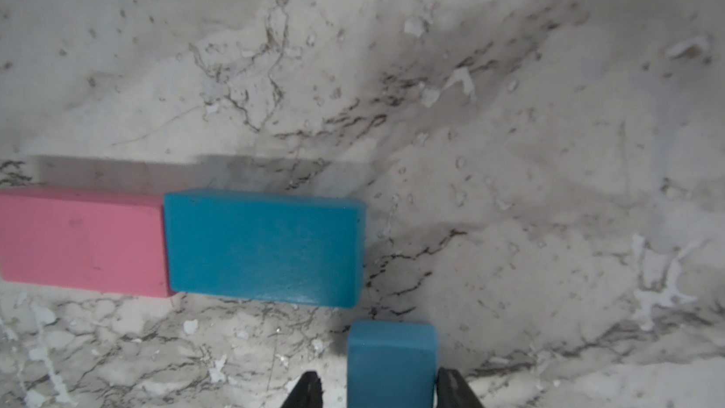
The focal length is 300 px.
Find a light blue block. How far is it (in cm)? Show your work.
Pixel: (389, 393)
Edges: (347, 403), (433, 404)
Apparent size = √((433 - 347)² + (404 - 403)²) = 86 px
True size ≈ 2.7 cm
Depth = focal length · true size / apparent size = 300 · 2.7 / 86 = 9.4 cm
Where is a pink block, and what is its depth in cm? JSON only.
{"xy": [76, 241], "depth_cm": 9.4}
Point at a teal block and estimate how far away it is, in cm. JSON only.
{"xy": [264, 245], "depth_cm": 8.8}
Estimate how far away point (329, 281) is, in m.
0.089
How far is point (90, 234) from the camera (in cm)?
9.3
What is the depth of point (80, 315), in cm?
11.6
